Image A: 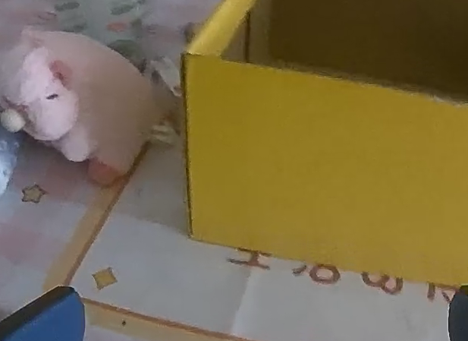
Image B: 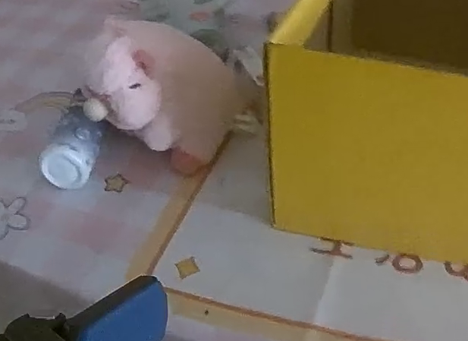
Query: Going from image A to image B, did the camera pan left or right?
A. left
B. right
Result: A
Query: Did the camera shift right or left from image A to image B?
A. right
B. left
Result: B
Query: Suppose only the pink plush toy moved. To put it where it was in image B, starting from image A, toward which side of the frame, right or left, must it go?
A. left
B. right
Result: B
